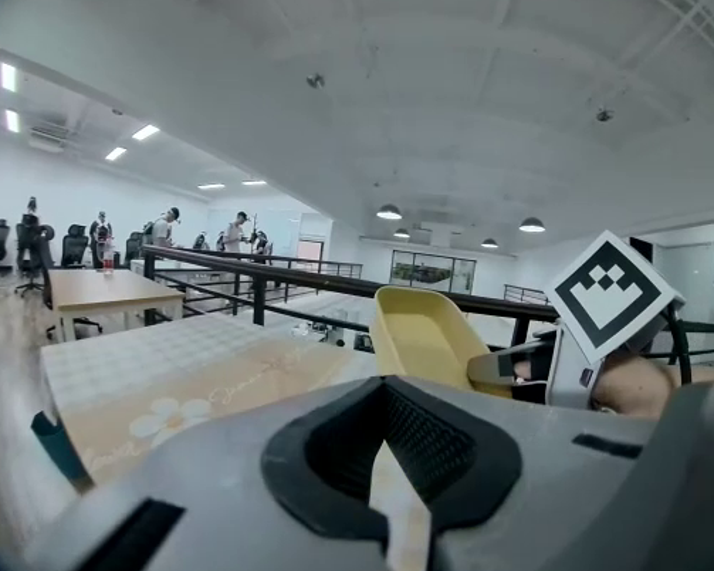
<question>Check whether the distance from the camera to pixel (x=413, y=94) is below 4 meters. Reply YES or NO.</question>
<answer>YES</answer>
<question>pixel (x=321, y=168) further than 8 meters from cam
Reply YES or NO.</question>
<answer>NO</answer>
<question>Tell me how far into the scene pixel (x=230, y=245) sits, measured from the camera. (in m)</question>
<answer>Maybe 3.66 meters.</answer>
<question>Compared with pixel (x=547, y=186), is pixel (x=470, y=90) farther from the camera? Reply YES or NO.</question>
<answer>NO</answer>
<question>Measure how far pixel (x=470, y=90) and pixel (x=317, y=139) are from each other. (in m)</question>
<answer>I'd say 2.77 meters.</answer>
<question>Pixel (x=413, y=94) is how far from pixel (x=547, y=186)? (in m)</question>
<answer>3.77 meters</answer>
